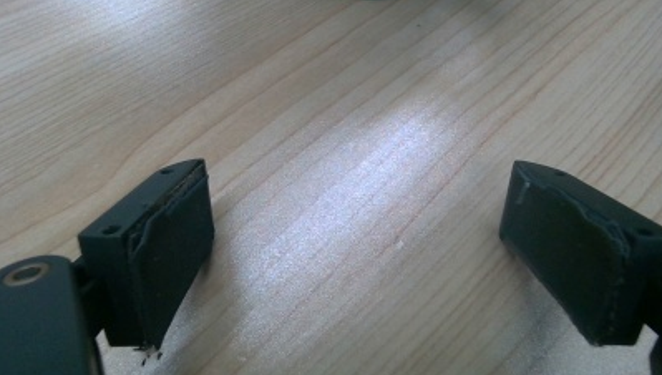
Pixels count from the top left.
At what distance from the camera does the surface at x=271, y=55 appear?
5.1 in.
The surface at x=29, y=180 is how far from the camera?
4.3 in.
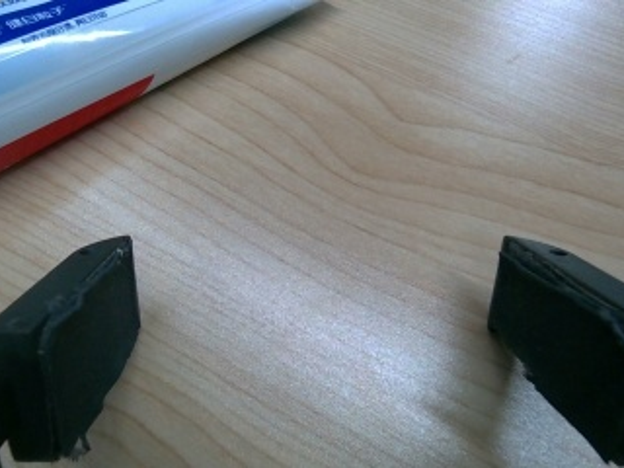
At what distance from the camera does the surface at x=141, y=147 appear?
4.9 in.
The surface at x=293, y=258 is how far from the camera?
4.3 in.
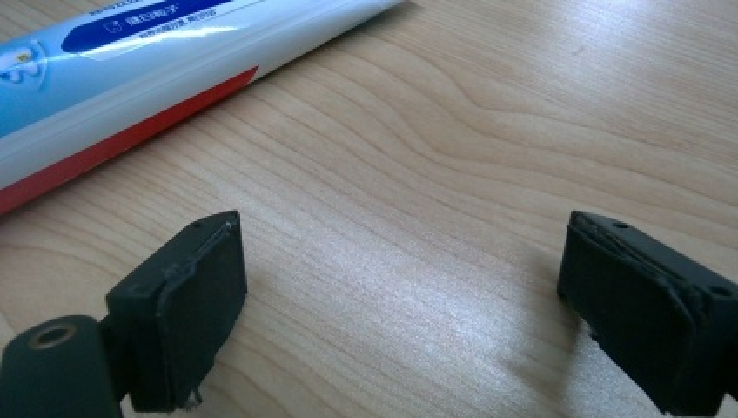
At what distance from the camera does the surface at x=361, y=274 appear?
4.1 in.
The surface at x=282, y=249 is how far from the camera?
4.2 in.
